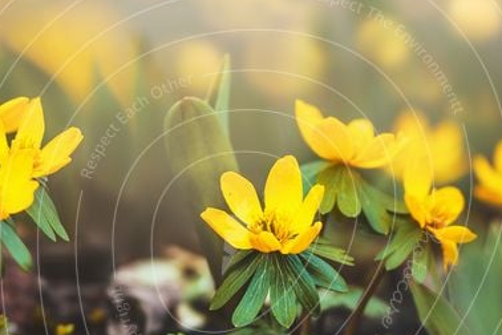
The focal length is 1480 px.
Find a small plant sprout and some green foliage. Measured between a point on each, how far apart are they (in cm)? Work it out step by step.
Small plant sprout: pixel (274, 254), depth ≈ 37.7 cm
Green foliage: pixel (278, 283), depth ≈ 37.7 cm
Offset across the image ≈ 0.8 cm
Depth offset = 37.7 - 37.7 = 0.0 cm
Total distance = √(offset across the image² + depth offset²) = √(0.8² + 0.0²) = 0.8 cm
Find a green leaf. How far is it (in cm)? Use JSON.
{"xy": [199, 166], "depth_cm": 38.4}
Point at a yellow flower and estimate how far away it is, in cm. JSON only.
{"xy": [272, 217], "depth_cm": 37.8}
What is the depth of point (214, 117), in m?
0.381
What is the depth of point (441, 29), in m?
0.409
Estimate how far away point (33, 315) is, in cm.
40.5
